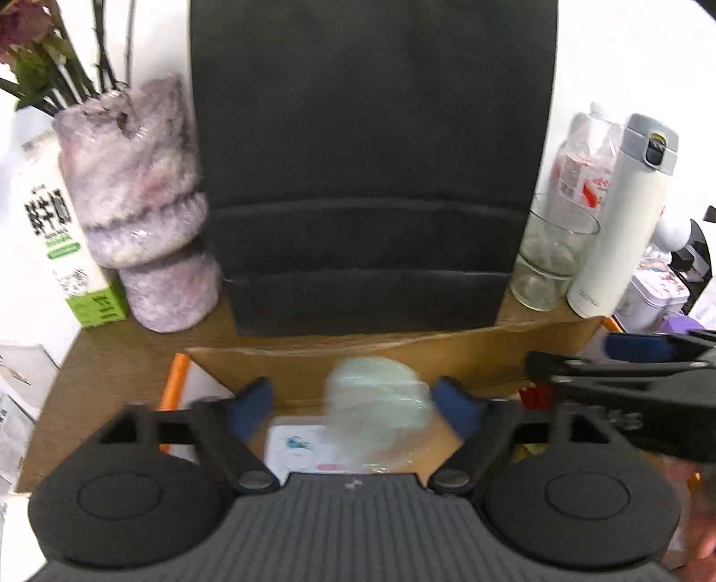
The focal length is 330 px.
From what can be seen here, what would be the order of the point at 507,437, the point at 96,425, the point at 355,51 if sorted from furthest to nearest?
the point at 96,425 > the point at 355,51 > the point at 507,437

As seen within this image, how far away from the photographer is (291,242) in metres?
0.254

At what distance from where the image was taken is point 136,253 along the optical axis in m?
0.228

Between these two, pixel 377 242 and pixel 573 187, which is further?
pixel 573 187

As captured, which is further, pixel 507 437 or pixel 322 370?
pixel 322 370

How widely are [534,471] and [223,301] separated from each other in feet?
1.105

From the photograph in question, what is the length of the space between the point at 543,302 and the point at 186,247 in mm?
363

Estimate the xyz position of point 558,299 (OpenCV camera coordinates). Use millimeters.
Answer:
(225, 0, 322)

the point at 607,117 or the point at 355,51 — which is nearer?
the point at 355,51

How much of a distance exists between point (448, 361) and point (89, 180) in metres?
0.304

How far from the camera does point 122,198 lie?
0.198 metres

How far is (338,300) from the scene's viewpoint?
0.956 ft

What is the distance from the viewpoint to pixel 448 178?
223 millimetres

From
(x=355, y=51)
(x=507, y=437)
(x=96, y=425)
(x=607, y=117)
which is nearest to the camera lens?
(x=507, y=437)

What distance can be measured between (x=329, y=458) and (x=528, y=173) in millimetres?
237

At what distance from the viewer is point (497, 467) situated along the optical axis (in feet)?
0.214

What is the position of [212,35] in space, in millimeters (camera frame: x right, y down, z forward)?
(-92, -170, 150)

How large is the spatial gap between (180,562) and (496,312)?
313 millimetres

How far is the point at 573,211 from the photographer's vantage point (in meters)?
0.310

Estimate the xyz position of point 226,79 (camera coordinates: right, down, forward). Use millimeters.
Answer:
(-84, -143, 172)

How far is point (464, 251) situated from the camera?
0.262 meters

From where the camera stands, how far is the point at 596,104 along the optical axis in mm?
250

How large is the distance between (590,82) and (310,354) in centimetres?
41.0
